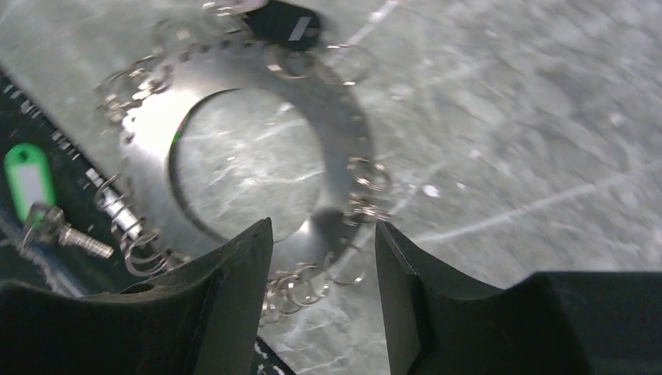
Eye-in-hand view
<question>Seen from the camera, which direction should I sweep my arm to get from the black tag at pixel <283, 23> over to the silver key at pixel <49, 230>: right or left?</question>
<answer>Left.</answer>
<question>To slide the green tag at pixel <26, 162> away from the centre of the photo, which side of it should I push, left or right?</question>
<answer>Right.</answer>
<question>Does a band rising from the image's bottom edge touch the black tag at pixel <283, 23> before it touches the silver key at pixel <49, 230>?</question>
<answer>No.</answer>
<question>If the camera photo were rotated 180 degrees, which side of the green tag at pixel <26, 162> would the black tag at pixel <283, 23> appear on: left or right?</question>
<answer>Left.</answer>
